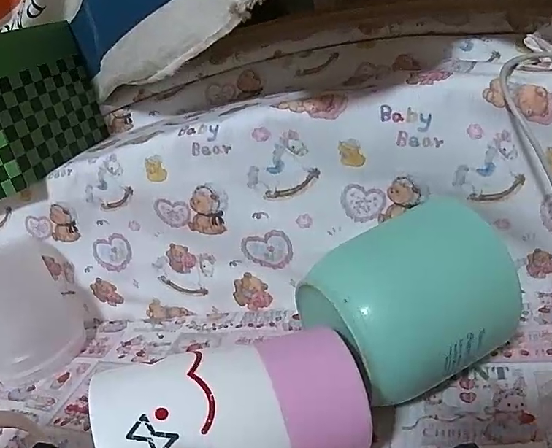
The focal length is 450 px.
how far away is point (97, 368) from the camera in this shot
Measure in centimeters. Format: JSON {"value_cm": 31.8}
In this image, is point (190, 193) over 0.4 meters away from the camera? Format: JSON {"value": false}
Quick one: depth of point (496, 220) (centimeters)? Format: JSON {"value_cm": 26.4}
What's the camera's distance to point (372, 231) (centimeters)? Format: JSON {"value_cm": 22.5}
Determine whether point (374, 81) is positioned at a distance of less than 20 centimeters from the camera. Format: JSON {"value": false}
